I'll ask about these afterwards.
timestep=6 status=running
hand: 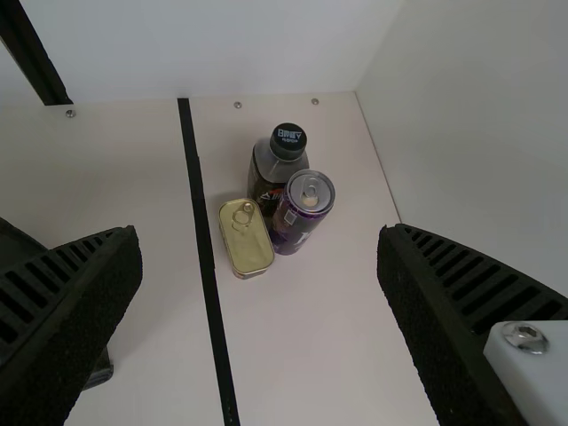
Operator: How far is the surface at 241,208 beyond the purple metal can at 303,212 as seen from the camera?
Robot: 96 mm
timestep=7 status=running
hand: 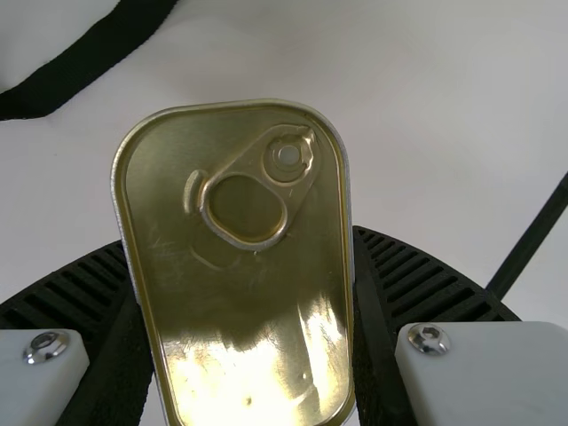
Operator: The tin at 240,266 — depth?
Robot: 87 mm
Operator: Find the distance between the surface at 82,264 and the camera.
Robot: 91 mm
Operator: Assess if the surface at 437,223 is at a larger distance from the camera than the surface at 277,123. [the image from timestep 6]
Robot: nope
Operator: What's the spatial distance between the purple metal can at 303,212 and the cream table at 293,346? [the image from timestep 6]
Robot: 196 mm
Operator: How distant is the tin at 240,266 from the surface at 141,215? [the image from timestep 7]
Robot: 26 mm
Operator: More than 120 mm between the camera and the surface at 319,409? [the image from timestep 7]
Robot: nope
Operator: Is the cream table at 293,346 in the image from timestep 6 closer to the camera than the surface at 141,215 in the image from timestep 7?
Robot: nope
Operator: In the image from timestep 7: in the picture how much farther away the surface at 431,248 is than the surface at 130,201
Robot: 188 mm
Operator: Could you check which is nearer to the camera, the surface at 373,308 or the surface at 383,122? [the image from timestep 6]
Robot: the surface at 373,308
